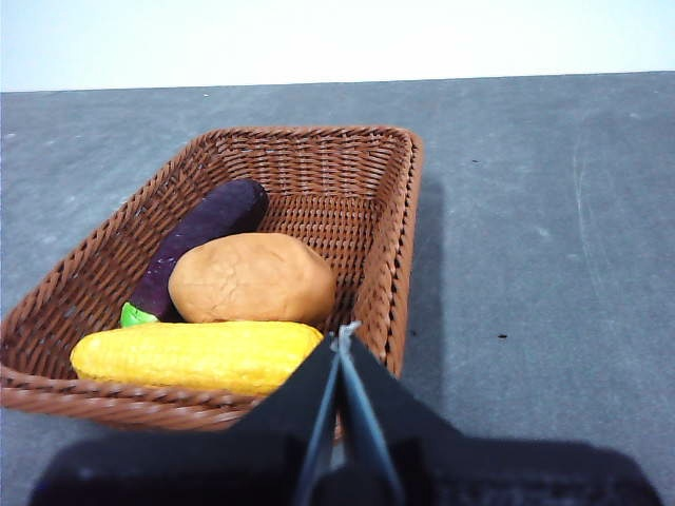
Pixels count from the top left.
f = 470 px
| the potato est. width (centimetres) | 4.7 |
